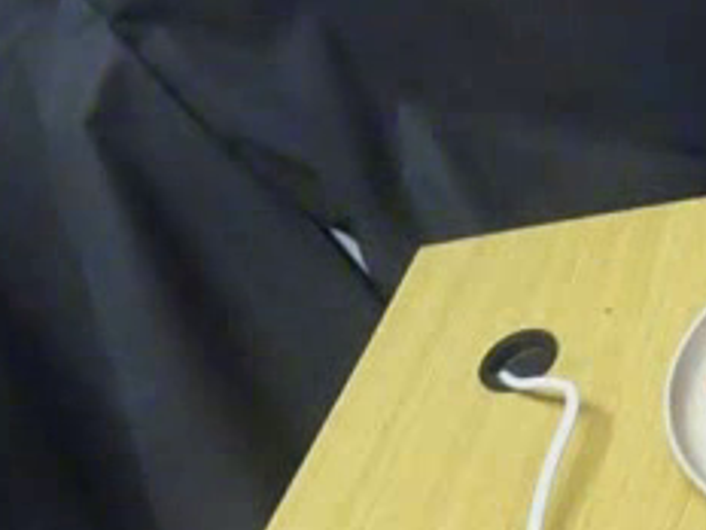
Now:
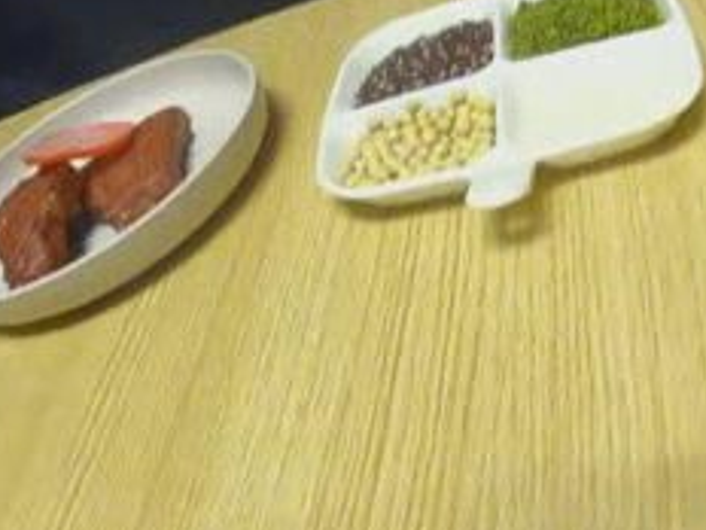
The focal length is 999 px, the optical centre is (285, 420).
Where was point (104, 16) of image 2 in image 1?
[701, 95]
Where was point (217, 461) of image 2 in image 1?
out of view
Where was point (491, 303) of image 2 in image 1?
out of view
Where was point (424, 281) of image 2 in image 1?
out of view
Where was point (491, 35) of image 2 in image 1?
out of view
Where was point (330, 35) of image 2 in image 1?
out of view
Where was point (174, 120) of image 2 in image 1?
out of view
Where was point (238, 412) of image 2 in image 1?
out of view
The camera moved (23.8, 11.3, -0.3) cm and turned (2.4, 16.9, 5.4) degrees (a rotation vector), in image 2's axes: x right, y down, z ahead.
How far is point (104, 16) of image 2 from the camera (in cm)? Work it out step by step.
Match in image 1: (701, 95)
Lens distortion: too large to triangulate
Estimated depth: about 78.6 cm
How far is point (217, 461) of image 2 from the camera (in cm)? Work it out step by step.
Match in image 1: out of view, so can't triangulate
Estimated depth: about 32.6 cm
